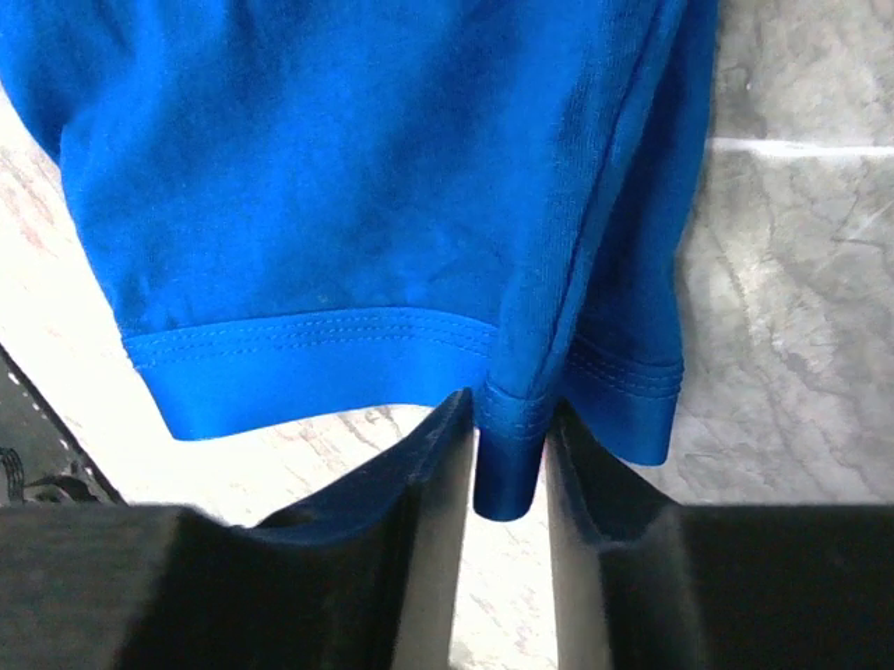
How far does the hand need to go straight ahead to be even with the blue fabric at (x=382, y=180)? [inches]
Answer:
1.1
right of the claw: the blue fabric at (x=382, y=180)? Return a boolean.
Answer:
false
